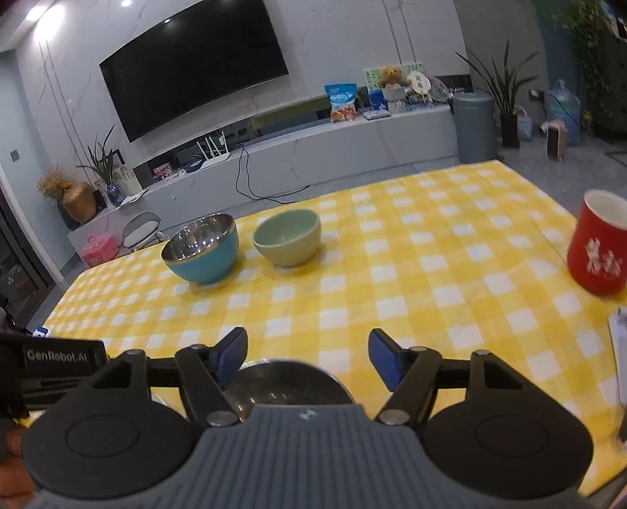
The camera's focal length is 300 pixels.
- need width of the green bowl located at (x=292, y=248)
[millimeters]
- Around 85 mm, I'd say.
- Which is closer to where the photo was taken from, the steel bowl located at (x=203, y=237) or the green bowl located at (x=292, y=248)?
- The green bowl is nearer the lens.
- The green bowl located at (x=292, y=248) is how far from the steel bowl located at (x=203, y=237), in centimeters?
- They're about 18.0 cm apart.
